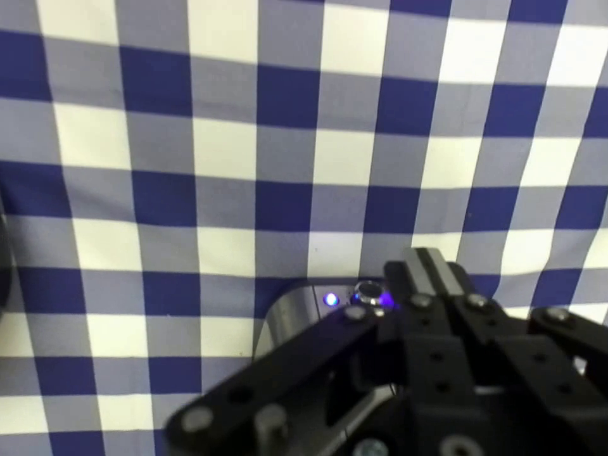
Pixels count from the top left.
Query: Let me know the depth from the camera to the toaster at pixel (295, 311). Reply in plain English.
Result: Estimated at 33.2cm.
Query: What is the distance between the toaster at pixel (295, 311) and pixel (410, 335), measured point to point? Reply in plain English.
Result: Roughly 23.0cm.
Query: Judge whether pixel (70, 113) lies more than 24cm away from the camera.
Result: Yes.
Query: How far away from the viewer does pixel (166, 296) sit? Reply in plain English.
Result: Close to 38.1cm.
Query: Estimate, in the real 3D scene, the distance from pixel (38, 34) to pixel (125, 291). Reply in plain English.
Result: Around 18.7cm.
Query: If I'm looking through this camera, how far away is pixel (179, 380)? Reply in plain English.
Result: Roughly 41.5cm.
